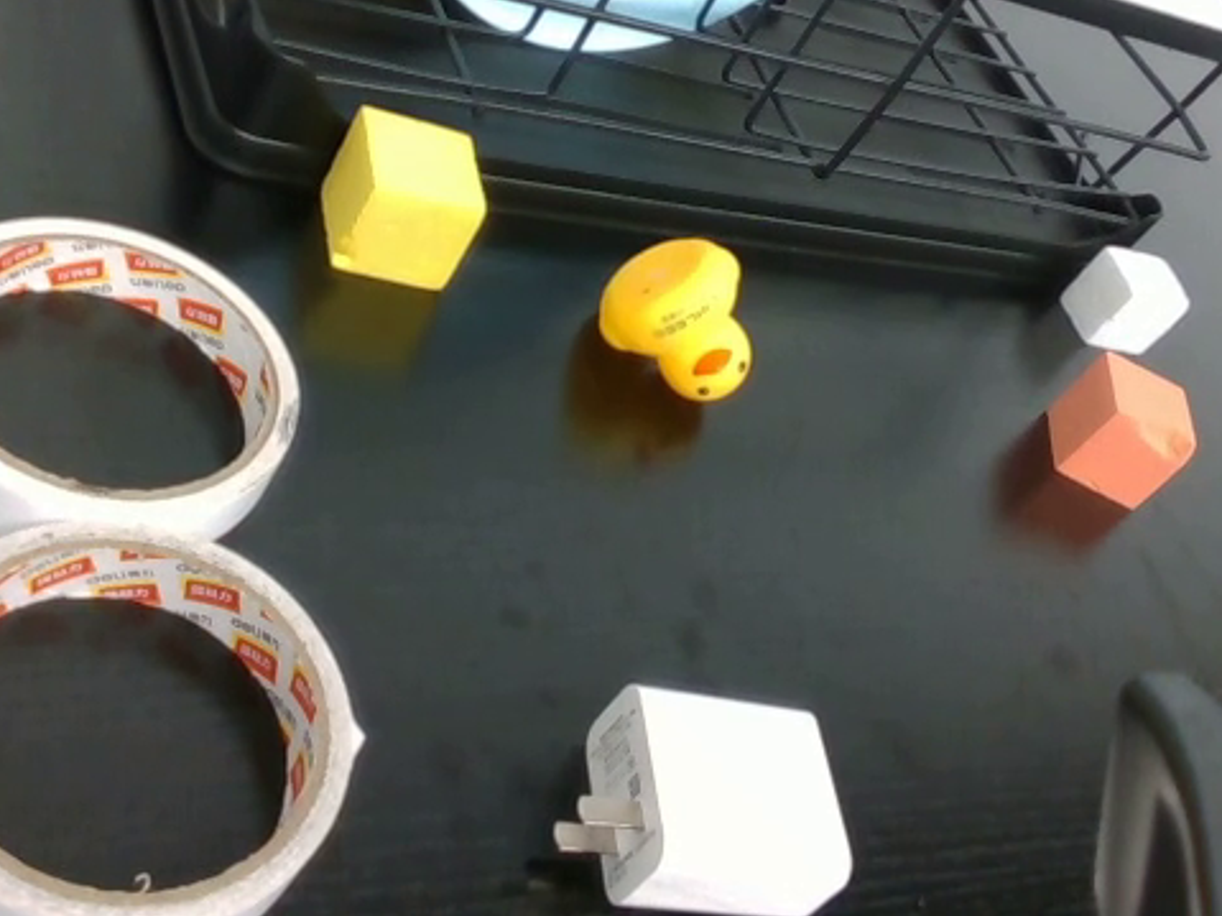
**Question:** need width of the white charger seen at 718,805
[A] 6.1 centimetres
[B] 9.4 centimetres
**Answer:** A

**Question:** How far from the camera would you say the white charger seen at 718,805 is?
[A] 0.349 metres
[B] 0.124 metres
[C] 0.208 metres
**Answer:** A

